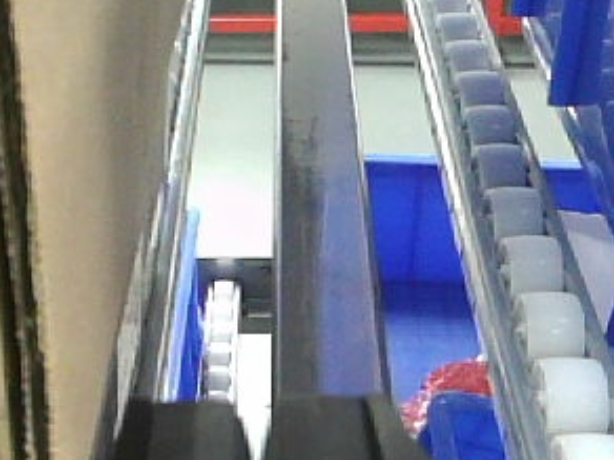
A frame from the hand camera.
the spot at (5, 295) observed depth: 157 mm
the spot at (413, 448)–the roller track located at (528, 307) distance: 341 mm
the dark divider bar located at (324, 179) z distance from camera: 413 mm
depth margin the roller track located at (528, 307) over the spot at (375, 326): 91 mm
